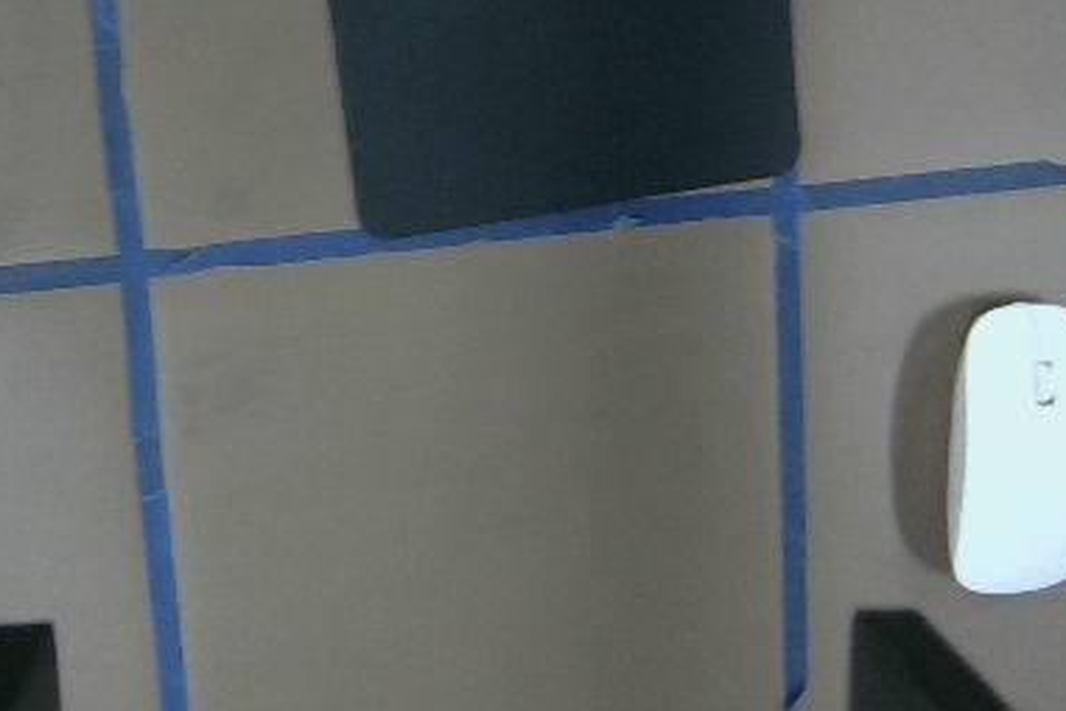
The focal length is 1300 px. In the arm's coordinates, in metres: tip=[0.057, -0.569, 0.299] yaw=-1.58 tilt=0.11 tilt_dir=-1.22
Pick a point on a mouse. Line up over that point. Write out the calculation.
Mouse: pixel (1036, 443)
Going straight down, the gripper lands at: (304, 281)
Error right in the picture ≈ 0.260 m
Error up in the picture ≈ -0.066 m
Picture right, in the arm's axes = (cos(yaw), sin(yaw)) = (cos(-1.58), sin(-1.58)) = (-0.009, -1.000)
Picture up, in the arm's axes = (-sin(yaw), cos(yaw)) = (1.000, -0.009)
Move = error right × picture right + error up × picture up = 0.260 × (-0.009, -1.000) + (-0.066) × (1.000, -0.009) = (-0.068, -0.259) m
Goal = tip + move = (0.057, -0.569) + (-0.068, -0.259) = (-0.011, -0.828) m
Distance to move = √((-0.068)² + (-0.259)²) = 0.268 m
Lined up already (within 0.02 m)? 0.268 ≥ 0.02, so no
